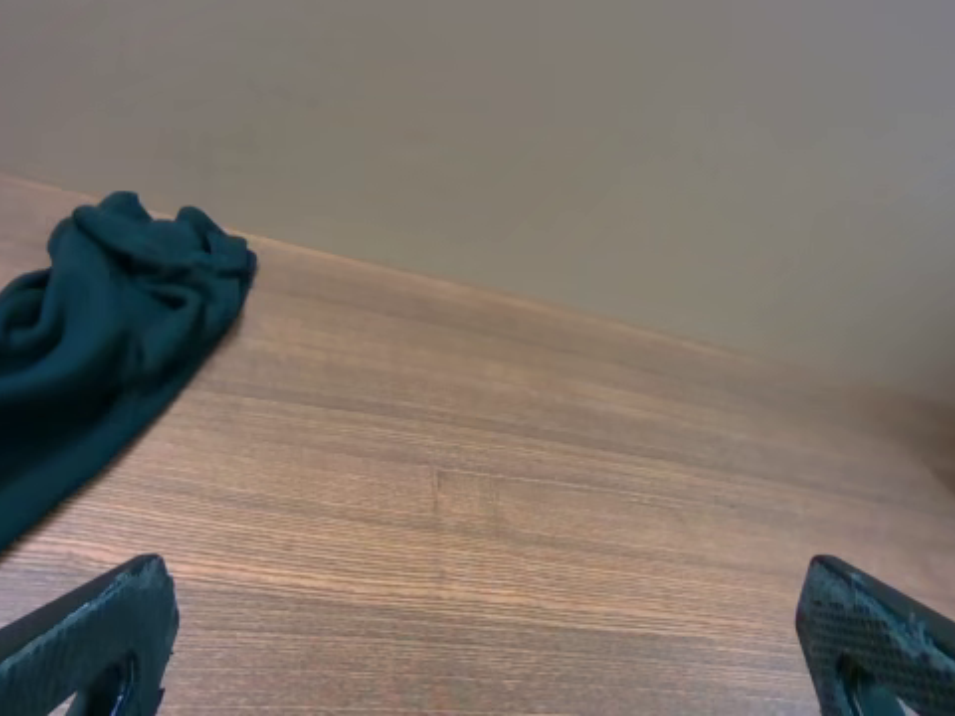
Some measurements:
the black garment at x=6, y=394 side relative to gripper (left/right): Left
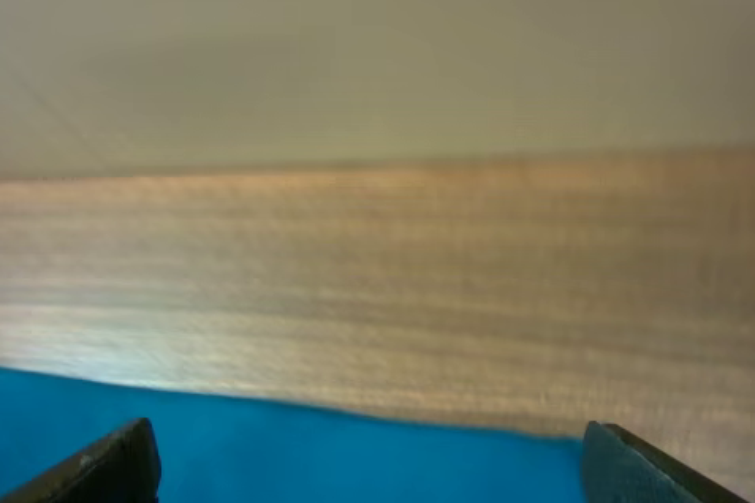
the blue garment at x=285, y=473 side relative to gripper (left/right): Left
